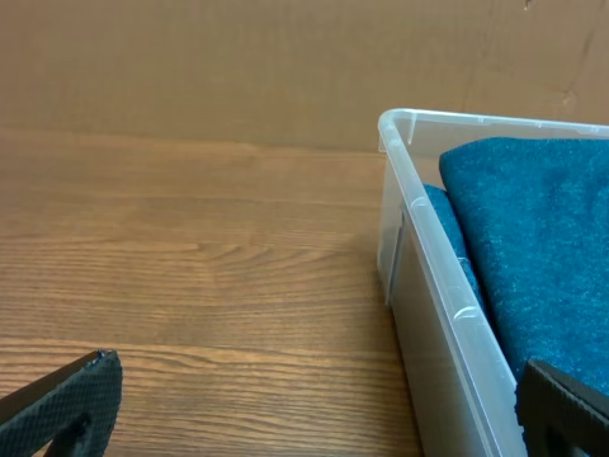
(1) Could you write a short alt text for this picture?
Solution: A robot gripper's view of folded blue cloth in a translucent plastic bin.
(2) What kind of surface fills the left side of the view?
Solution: A brown wood-grain surface
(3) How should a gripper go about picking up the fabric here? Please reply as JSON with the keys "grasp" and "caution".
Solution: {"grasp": "pinch a raised fold or edge of the fabric from above", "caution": "keep the fingers clear of the bin's rim and lift slowly so the fabric doesn't unfold"}
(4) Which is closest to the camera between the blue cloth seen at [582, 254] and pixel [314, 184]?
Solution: blue cloth seen at [582, 254]
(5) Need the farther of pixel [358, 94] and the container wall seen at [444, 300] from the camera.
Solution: pixel [358, 94]
